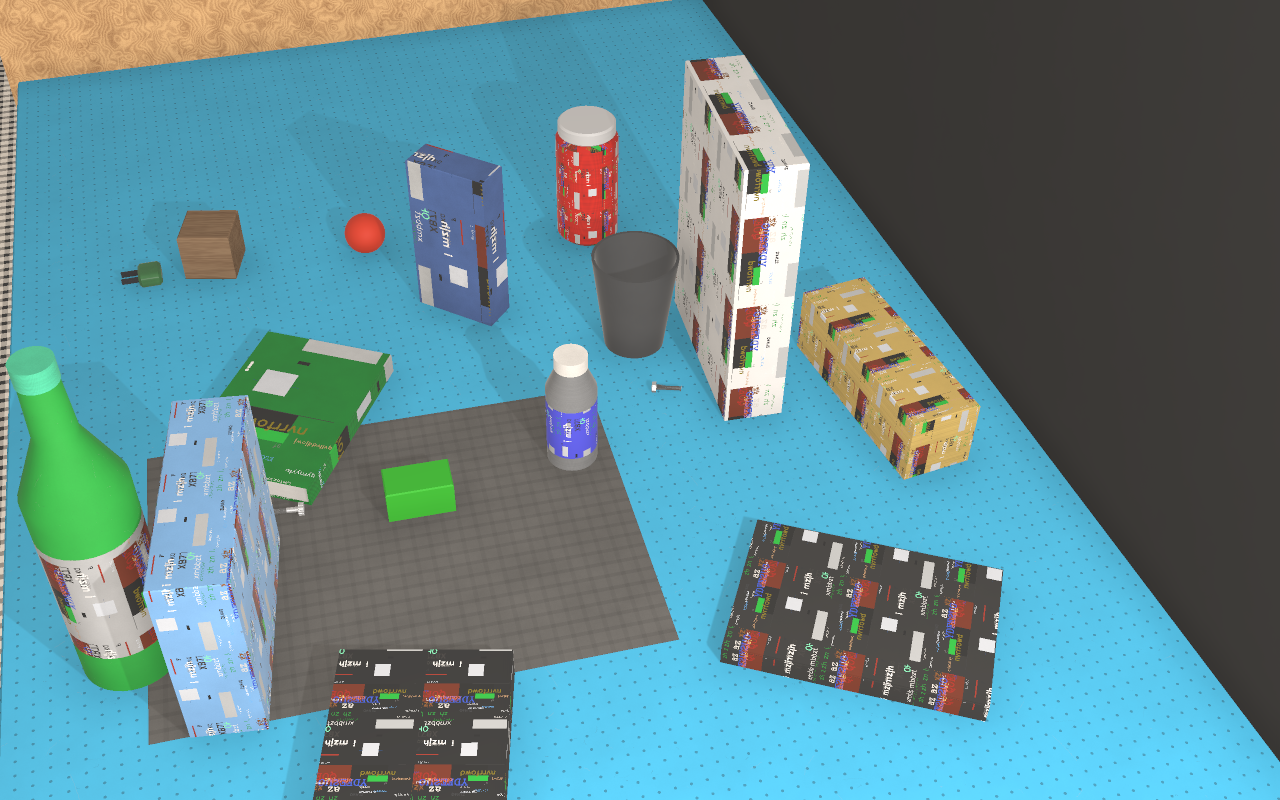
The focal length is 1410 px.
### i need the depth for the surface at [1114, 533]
1.22 metres

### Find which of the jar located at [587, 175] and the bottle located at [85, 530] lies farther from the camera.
The jar

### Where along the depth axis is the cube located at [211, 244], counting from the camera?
1.45 metres

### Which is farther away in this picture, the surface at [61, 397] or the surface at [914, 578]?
The surface at [914, 578]

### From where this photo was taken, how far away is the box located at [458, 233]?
1.37 metres

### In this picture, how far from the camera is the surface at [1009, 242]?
1.29 metres

